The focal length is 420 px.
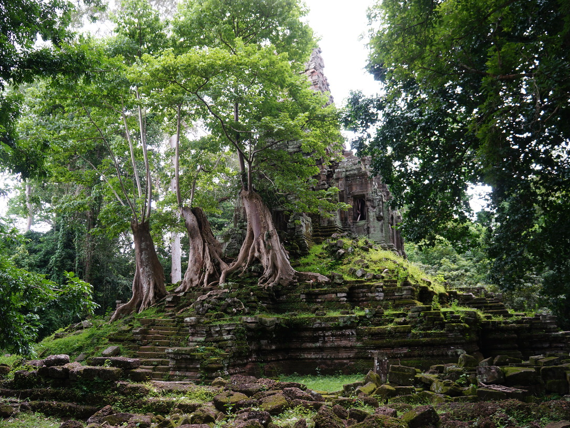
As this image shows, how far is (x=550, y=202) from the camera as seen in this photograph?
7999mm

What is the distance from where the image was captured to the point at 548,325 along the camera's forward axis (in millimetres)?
10190

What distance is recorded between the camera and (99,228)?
14.1 m

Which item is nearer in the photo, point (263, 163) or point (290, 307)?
point (290, 307)

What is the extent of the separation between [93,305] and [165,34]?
1085cm

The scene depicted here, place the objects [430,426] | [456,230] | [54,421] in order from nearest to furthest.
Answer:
1. [430,426]
2. [54,421]
3. [456,230]

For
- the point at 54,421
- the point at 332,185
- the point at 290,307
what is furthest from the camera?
the point at 332,185

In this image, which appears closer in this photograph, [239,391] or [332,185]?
[239,391]

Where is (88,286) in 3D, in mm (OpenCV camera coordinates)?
(-3017, 1115, 6450)

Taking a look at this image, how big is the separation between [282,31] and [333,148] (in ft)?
15.4

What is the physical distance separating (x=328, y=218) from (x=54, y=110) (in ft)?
34.6

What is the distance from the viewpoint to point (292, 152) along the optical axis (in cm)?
1749

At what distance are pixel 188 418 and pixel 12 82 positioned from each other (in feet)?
16.5

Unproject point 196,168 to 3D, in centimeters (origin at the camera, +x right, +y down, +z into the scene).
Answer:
(-337, -173, 1604)

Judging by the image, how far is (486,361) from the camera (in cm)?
654

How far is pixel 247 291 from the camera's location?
11.0 metres

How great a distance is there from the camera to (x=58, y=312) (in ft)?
19.9

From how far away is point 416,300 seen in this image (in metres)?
10.7

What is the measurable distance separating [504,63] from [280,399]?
17.4ft

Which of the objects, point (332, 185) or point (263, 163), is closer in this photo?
point (263, 163)

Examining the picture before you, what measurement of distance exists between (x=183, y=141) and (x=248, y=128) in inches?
180

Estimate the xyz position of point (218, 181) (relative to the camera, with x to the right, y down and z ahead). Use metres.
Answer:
(-3.50, -1.73, 22.23)

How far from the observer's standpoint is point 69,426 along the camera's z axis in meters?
4.89
